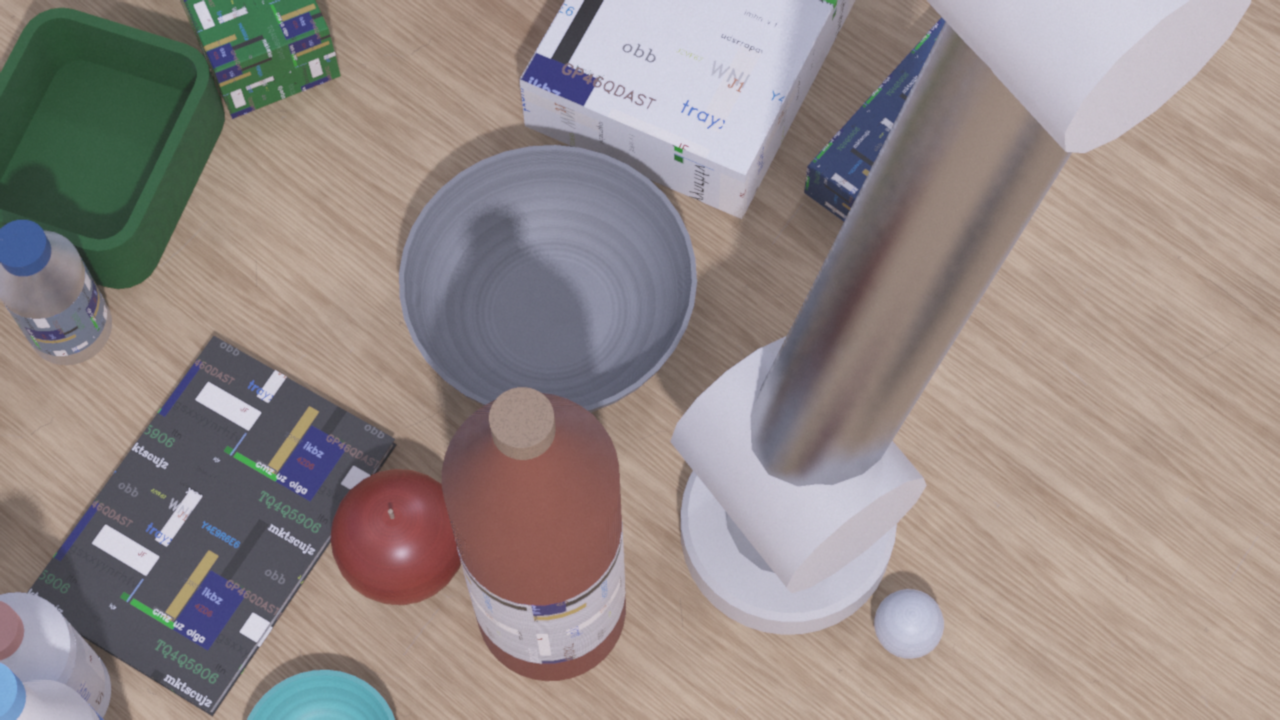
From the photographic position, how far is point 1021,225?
99.5cm

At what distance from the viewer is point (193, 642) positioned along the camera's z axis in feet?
4.281

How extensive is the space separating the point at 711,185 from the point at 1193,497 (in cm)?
34.8

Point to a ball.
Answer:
(909, 623)

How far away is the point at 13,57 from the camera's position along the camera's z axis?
140.4cm

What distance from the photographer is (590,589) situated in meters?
1.169

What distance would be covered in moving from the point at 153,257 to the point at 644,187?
0.309m

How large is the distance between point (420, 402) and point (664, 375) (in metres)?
0.150

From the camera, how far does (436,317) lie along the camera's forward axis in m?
1.371

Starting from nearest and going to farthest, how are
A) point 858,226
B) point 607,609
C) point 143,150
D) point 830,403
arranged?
point 858,226, point 830,403, point 607,609, point 143,150

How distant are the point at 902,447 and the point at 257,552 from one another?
0.391 metres

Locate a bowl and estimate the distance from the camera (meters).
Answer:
[548, 277], 1.400 meters

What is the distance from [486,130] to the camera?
1445mm

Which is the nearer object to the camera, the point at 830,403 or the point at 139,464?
the point at 830,403

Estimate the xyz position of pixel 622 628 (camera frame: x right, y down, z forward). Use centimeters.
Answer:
(-1.0, 15.7, 131.5)

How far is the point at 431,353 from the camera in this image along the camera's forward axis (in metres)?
1.342

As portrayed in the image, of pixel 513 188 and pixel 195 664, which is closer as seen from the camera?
pixel 195 664

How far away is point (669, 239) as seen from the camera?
1373 millimetres

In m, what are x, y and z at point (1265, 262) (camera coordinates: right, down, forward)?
(0.391, -0.061, 1.405)
